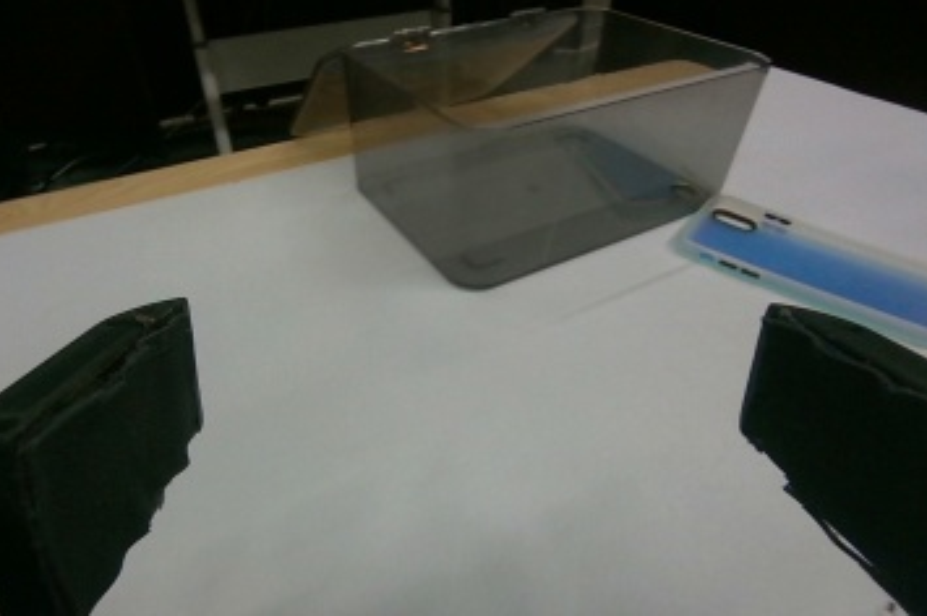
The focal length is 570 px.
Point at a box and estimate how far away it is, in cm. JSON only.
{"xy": [547, 121], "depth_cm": 28.0}
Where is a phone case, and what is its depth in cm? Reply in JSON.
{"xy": [873, 285], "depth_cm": 33.4}
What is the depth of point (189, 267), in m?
0.355
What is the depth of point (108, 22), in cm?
140.8
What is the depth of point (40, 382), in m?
0.065
